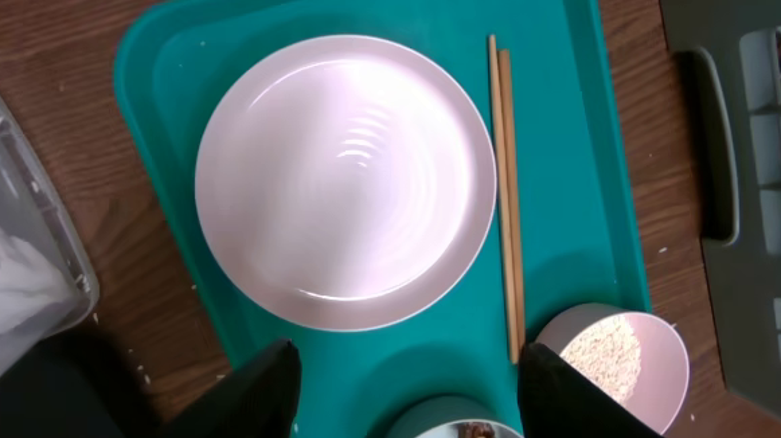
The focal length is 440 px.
If the robot picked up the rice, would it need to carry it left or right to reach the teal tray at 429,4?
left

Is moving the gripper left a move away from the plate at 346,172?
No

Which way in the image, up or down, should the robot move the plate at 346,172 to put it at the teal tray at 429,4?
up

quick one: in the image, would the rice go down or up to get to the teal tray at 429,4?
up

